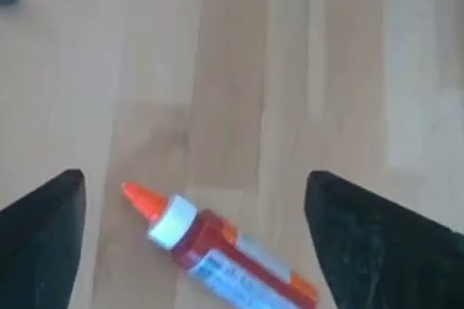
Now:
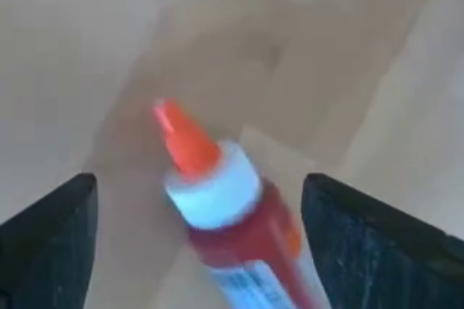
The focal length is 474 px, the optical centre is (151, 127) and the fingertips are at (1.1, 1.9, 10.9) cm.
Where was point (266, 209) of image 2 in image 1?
[204, 220]
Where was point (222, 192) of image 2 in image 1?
[174, 219]
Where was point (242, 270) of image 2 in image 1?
[204, 261]
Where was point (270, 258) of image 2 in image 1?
[217, 245]
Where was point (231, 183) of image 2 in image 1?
[177, 213]
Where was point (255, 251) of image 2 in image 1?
[206, 245]
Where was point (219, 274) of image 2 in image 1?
[194, 272]
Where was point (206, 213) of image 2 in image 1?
[172, 237]
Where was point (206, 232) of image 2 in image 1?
[176, 248]
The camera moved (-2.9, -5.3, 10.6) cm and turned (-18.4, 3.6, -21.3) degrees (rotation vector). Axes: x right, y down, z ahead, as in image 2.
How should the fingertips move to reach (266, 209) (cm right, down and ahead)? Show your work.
In image 1: (204, 220)
Lens distortion: small
Corrected for the turn = (204, 220) rotated by (18.4, -3.6, 21.3) degrees = (165, 77)
Parallax in y = 77 - 209 = -132 px
Pixels from centre = 77 - 127 = -50 px
Depth = (focal length * move down - pixels from centre * move ahead) / parallax = (474 * (-5.3) - (-50) * 10.6) / (-132) = (-2512.2 - (-530)) / (-132) = -1982.2 / (-132) = 15.0 cm
Right of the camera = (x - centre x) * depth / focal length = (266 - 151) * 15.0 / 474 = 3.6 cm
Down from the camera = (y - centre y) * depth / focal length = (209 - 127) * 15.0 / 474 = 2.6 cm
Offset = (right, down, depth) - fingertips = (3.6, 2.6, 15.0) - (1.1, 1.9, 10.9) = (2.5, 0.7, 4.1) cm
Between the fingers? no
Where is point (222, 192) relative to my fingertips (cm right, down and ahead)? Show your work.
In image 1: (174, 219)
Lens distortion: small
Corrected for the turn = (174, 219) rotated by (18.4, -3.6, 21.3) degrees = (138, 65)
Parallax in y = 65 - 192 = -127 px
Pixels from centre = 65 - 127 = -62 px
Depth = (focal length * move down - pixels from centre * move ahead) / parallax = (474 * (-5.3) - (-62) * 10.6) / (-127) = (-2512.2 - (-657.2)) / (-127) = -1855 / (-127) = 14.6 cm
Right of the camera = (x - centre x) * depth / focal length = (222 - 151) * 14.6 / 474 = 2.2 cm
Down from the camera = (y - centre y) * depth / focal length = (192 - 127) * 14.6 / 474 = 2.0 cm
Offset = (right, down, depth) - fingertips = (2.2, 2.0, 14.6) - (1.1, 1.9, 10.9) = (1.1, 0.1, 3.7) cm
Between the fingers? no
